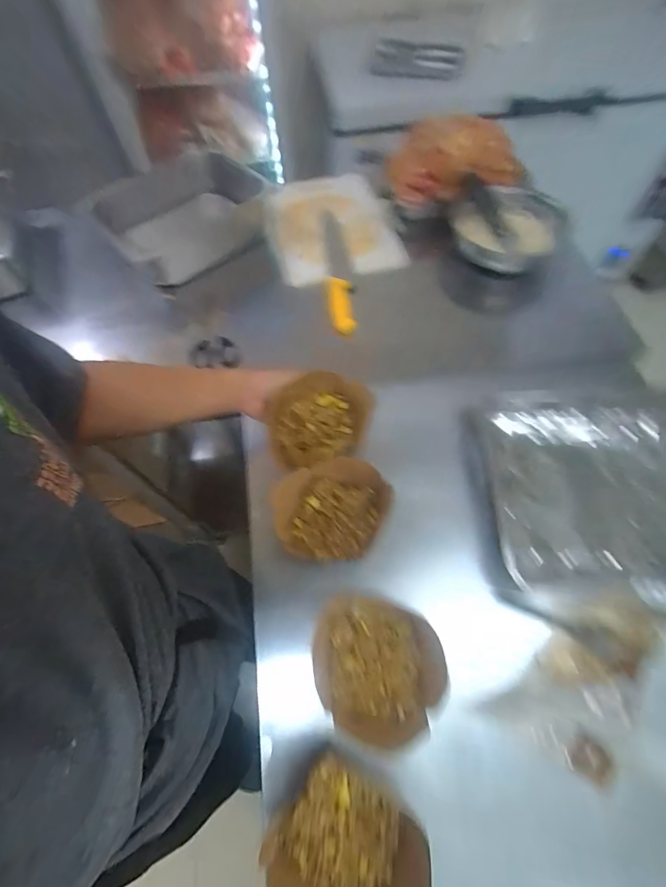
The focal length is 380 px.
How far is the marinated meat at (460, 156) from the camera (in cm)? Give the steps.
Endpoints: (384, 175), (511, 142)
Physical size ≈ 21.4 cm
Apparent size = sqrt((511 - 384)^2 + (175 - 142)^2) = 131 px
Depth = focal length * physical size / apparent size = 380 * 21.4 / 131 = 62.1 cm
